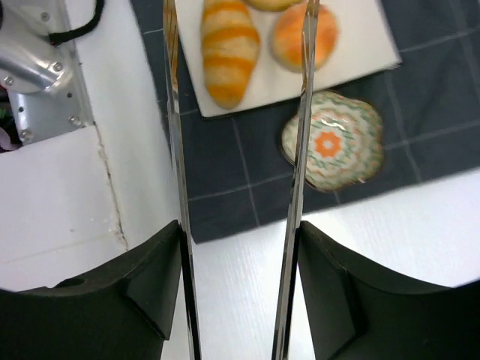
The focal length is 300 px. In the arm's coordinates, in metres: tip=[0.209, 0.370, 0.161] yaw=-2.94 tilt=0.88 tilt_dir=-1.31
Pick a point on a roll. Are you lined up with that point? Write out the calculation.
Roll: at (229, 52)
Spot straight below the gripper: (252, 206)
Error right in the image ≈ -0.019 m
Error up in the image ≈ 0.151 m
Image right, in the arm's axes = (cos(yaw), sin(yaw)) = (cos(-2.94), sin(-2.94)) = (-0.980, -0.200)
Image up, in the arm's axes = (-sin(yaw), cos(yaw)) = (0.200, -0.980)
Move = error right × image right + error up × image up = -0.019 × (-0.980, -0.200) + 0.151 × (0.200, -0.980) = (0.049, -0.144) m
New position = tip + move = (0.209, 0.370) + (0.049, -0.144) = (0.258, 0.226) m
Distance to move = √(0.049² + (-0.144)²) = 0.152 m
Lined up (within 0.02 m)? 0.152 ≥ 0.02, so no
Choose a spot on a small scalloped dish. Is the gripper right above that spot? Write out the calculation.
Small scalloped dish: at (330, 143)
Spot straight below the gripper: (252, 206)
Error right in the image ≈ 0.084 m
Error up in the image ≈ 0.068 m
Image right, in the arm's axes = (cos(yaw), sin(yaw)) = (cos(-2.94), sin(-2.94)) = (-0.980, -0.200)
Image up, in the arm's axes = (-sin(yaw), cos(yaw)) = (0.200, -0.980)
Move = error right × image right + error up × image up = 0.084 × (-0.980, -0.200) + 0.068 × (0.200, -0.980) = (-0.069, -0.083) m
New position = tip + move = (0.209, 0.370) + (-0.069, -0.083) = (0.140, 0.287) m
Distance to move = √((-0.069)² + (-0.083)²) = 0.108 m
Lined up (within 0.02 m)? 0.108 ≥ 0.02, so no
